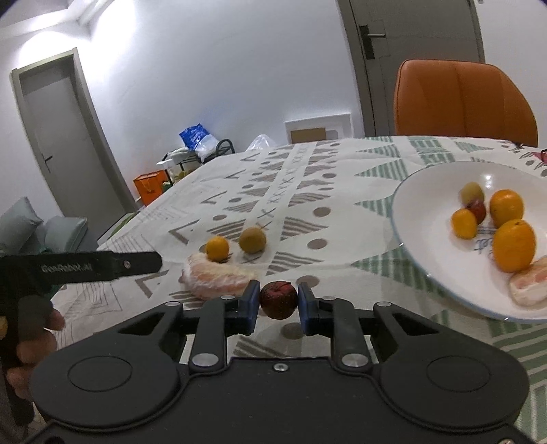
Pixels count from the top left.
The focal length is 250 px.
Distance from camera: which is greater, pixel (x=260, y=205) or pixel (x=346, y=91)? -> pixel (x=346, y=91)
Compute the depth of pixel (x=487, y=326) in camera coordinates. -> roughly 12 cm
Pixel (x=194, y=97) and pixel (x=422, y=108): which of them is farther from the lens? -> pixel (x=194, y=97)
